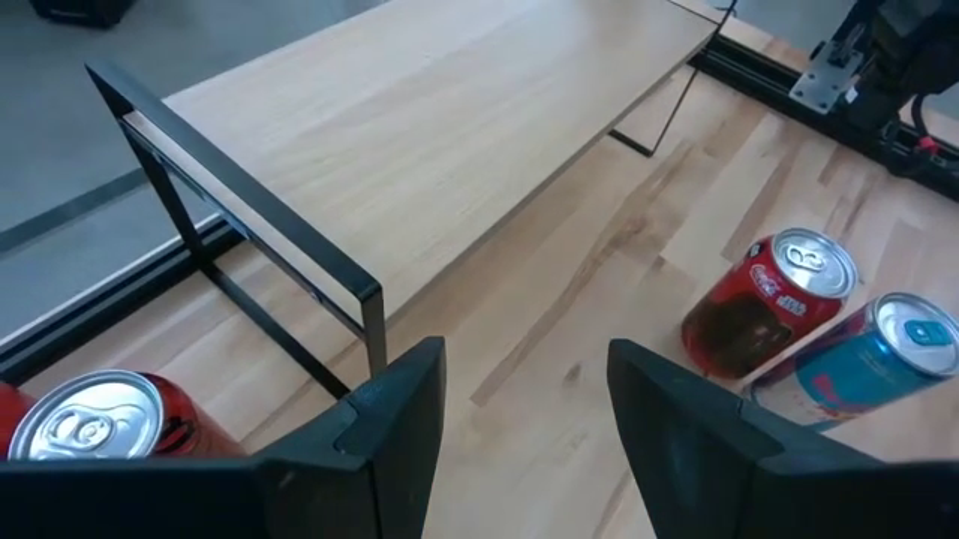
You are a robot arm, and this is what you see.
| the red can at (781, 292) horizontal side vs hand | Right. |
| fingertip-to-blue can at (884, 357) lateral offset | Right by 209 mm. |
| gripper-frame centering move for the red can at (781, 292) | Right by 172 mm / down by 56 mm. |
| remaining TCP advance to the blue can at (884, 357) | 136 mm. |
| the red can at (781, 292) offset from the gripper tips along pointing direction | 178 mm. |
